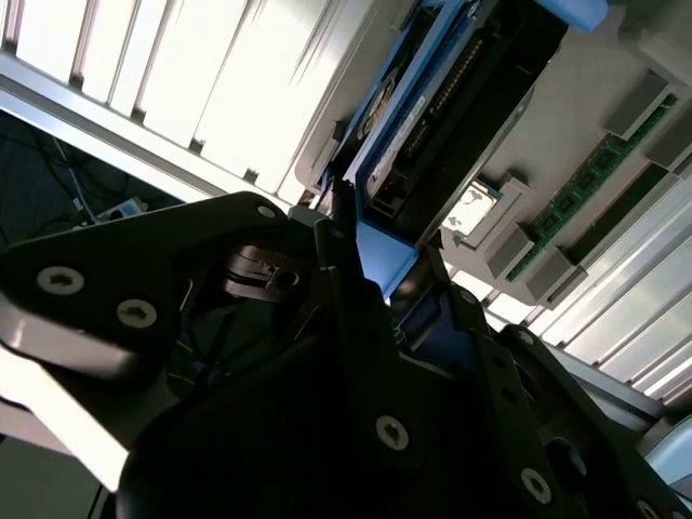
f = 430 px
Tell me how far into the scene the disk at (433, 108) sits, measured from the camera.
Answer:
12.2 cm or so.
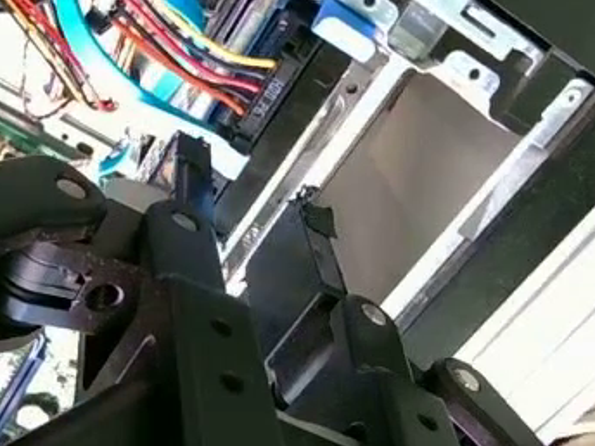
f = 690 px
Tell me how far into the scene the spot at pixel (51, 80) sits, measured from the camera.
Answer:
31.0 cm or so.
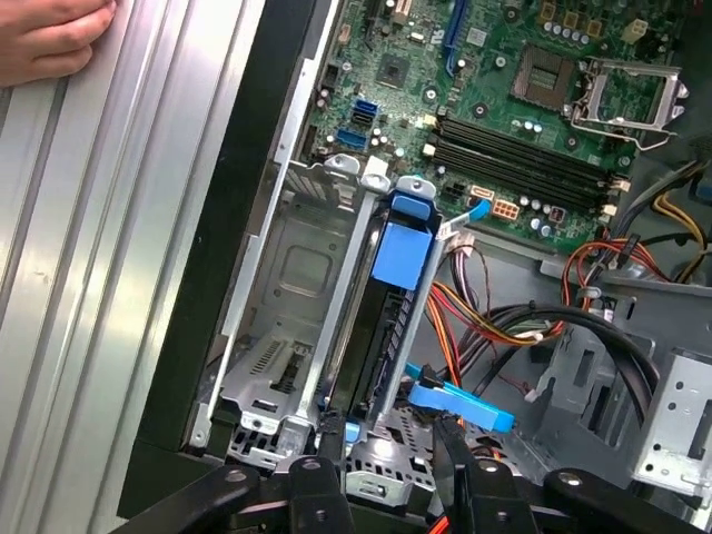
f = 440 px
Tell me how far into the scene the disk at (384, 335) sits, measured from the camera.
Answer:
20.4 cm or so.
